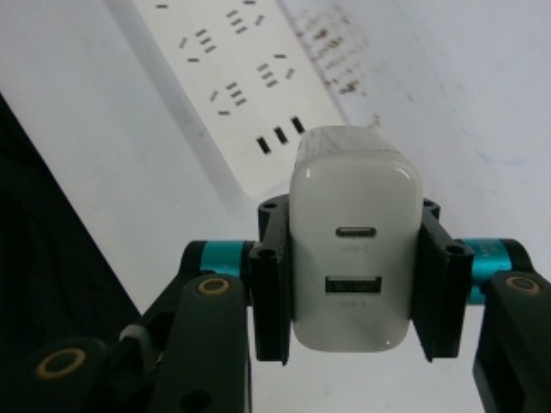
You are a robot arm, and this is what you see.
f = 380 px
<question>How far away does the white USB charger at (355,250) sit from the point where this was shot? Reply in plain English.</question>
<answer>87 millimeters, roughly.</answer>
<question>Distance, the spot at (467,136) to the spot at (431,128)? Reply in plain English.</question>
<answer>roughly 29 millimeters</answer>
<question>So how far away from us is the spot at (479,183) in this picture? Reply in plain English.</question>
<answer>Looks like 283 millimeters.</answer>
